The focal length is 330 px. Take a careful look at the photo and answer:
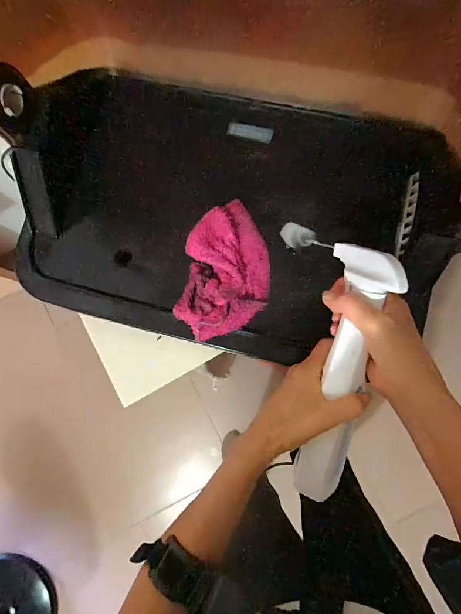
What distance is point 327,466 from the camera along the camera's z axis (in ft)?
1.071

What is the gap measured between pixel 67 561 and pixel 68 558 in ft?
0.042

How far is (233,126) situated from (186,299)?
0.805 ft

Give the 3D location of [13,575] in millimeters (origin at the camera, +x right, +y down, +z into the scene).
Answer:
(-757, 935, 1141)

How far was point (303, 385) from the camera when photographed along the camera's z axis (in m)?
0.320

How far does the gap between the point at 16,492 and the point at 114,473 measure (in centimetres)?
41.5

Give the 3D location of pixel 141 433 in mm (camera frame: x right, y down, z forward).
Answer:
(-466, 659, 1706)

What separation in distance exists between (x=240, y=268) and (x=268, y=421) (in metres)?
0.183

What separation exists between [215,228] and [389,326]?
0.233 m

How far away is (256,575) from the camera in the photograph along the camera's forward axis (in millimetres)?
294

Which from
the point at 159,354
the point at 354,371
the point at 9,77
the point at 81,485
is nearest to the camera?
the point at 354,371

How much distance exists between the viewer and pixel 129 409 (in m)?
1.716

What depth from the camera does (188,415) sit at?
1.747m

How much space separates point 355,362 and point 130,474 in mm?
1668

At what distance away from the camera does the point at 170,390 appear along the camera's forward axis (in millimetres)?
1761

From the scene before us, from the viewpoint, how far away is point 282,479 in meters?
0.339

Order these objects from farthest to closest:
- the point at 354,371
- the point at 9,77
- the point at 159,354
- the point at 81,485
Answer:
1. the point at 81,485
2. the point at 159,354
3. the point at 9,77
4. the point at 354,371

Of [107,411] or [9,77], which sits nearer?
[9,77]

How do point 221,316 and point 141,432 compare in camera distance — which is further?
point 141,432

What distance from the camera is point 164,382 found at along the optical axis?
484 mm

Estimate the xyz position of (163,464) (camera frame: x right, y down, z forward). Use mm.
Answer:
(-341, 800, 1663)

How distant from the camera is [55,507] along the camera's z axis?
151.9 centimetres
